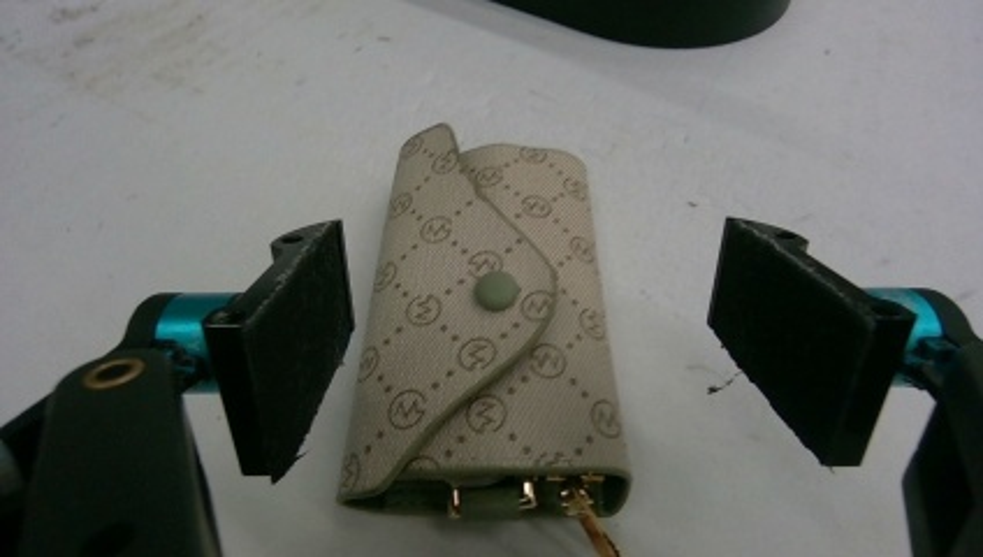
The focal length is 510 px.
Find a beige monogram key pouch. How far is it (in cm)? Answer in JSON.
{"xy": [485, 435], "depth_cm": 10.2}
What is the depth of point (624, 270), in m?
0.16
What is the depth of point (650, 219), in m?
0.17
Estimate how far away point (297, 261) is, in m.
0.09
